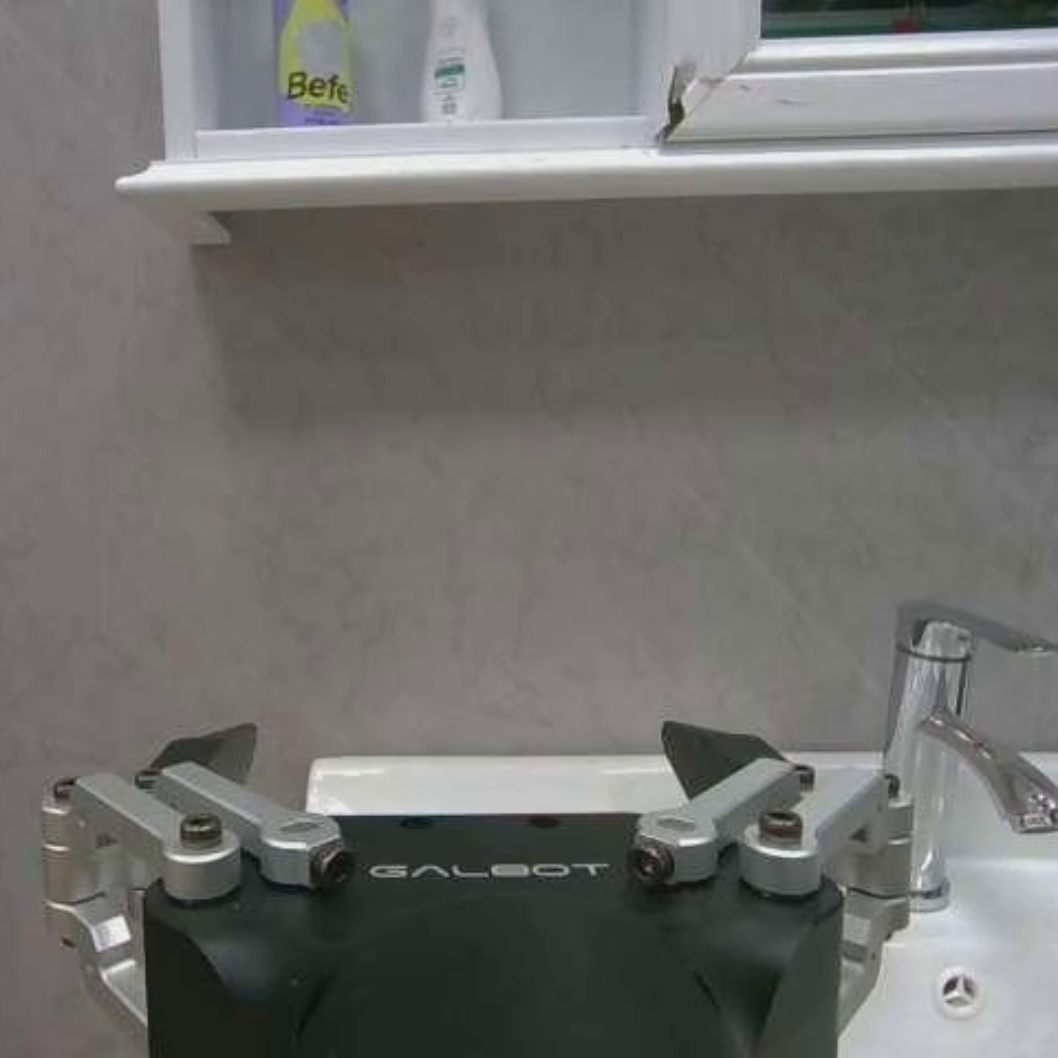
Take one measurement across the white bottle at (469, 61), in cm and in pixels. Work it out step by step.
Physical size ≈ 3.8 cm
Opposite edges: (428, 61), (494, 61)
Apparent size = 494 - 428 = 66 px
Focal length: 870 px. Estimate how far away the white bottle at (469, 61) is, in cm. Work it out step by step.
Distance = focal length · physical size / apparent size = 870 · 3.8 / 66 = 50.1 cm
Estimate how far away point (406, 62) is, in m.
0.561
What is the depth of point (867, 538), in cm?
59.1
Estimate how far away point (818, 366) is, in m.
0.575
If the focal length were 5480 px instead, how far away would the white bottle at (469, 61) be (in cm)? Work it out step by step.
Distance = focal length · physical size / apparent size = 5480 · 3.8 / 66 = 315.5 cm
